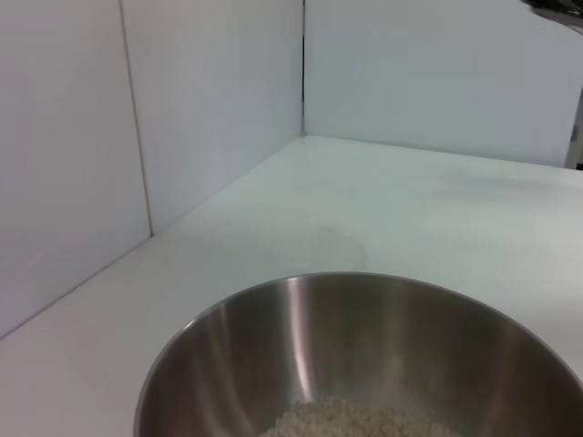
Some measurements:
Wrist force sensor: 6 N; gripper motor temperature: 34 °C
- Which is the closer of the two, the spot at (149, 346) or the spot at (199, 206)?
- That would be the spot at (149, 346).
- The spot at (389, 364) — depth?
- Maybe 383 mm.
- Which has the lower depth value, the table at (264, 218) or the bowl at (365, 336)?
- The bowl, by the look of it.
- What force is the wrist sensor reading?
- The wrist force sensor reads 6 N.
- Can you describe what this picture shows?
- A shiny metal container with pale grains inside is on a white surface, with white panels behind it.
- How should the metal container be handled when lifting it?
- Grip it firmly and keep it upright so the contents don't spill.
